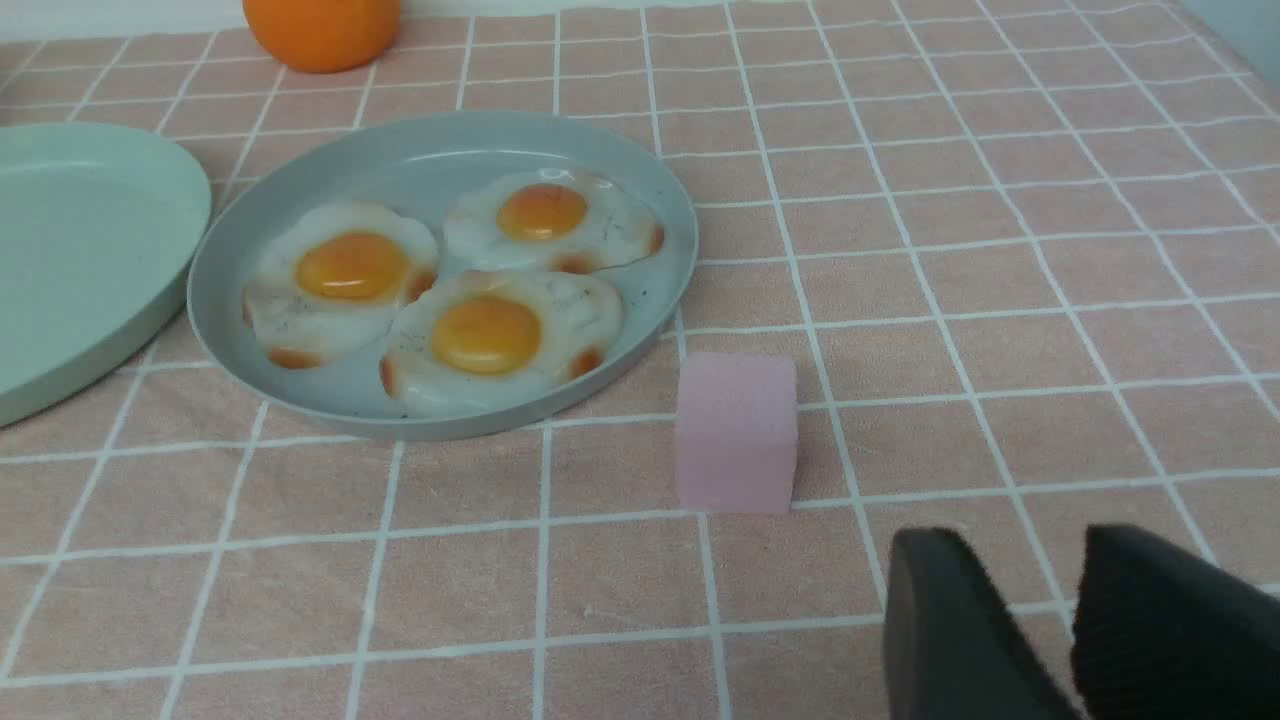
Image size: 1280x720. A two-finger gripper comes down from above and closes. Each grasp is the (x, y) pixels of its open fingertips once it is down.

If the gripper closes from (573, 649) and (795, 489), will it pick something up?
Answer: No

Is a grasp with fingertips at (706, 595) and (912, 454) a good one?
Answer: No

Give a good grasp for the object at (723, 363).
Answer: [[641, 449], [827, 456]]

